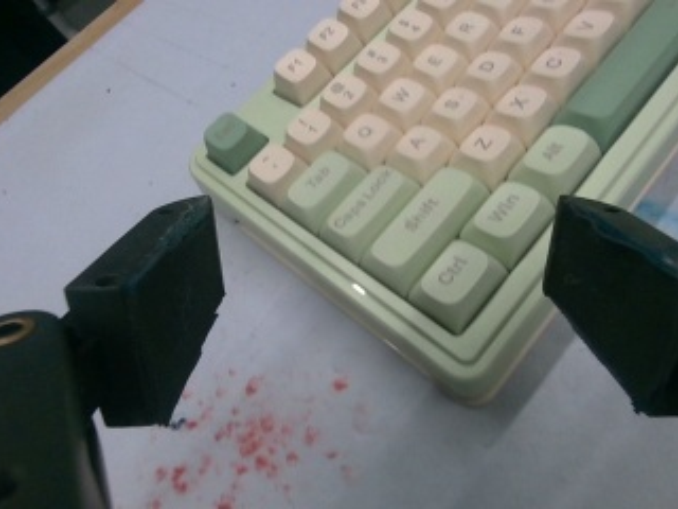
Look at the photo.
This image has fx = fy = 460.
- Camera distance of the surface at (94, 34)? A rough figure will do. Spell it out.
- Forty centimetres.
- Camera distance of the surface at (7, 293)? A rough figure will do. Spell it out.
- Twenty-three centimetres.
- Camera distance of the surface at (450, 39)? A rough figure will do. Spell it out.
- Seventeen centimetres.
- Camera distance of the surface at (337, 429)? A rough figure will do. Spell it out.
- Fourteen centimetres.
